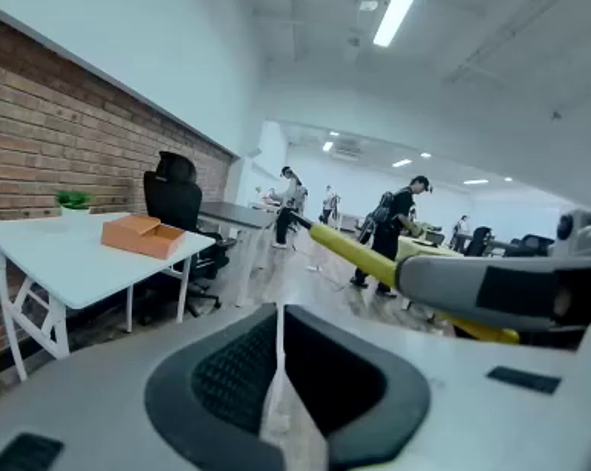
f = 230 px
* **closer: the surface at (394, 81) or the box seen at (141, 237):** the box seen at (141, 237)
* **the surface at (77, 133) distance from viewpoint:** 0.8 meters
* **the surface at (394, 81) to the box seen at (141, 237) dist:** 3.9 meters
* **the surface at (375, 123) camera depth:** 3.1 meters
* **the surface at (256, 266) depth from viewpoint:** 3.1 meters
